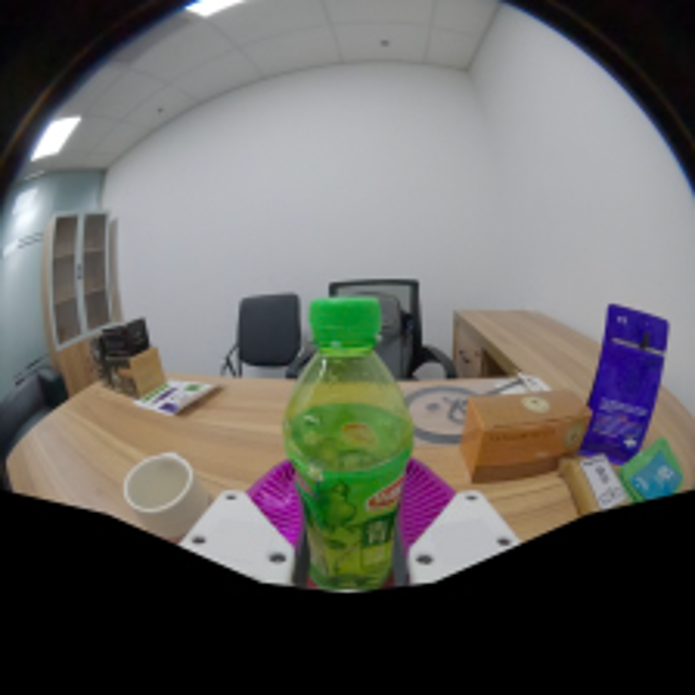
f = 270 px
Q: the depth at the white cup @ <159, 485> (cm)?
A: Around 17.8 centimetres.
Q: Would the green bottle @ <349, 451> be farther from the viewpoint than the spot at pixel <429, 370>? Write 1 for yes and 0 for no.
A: 0
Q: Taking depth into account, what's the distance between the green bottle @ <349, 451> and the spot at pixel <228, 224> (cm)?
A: They're about 180.7 centimetres apart.
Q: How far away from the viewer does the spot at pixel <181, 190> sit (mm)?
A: Looks like 1445 millimetres.
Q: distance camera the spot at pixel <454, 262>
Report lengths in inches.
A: Its depth is about 55.8 inches.
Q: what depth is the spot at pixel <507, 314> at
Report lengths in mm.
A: 1068 millimetres or so.
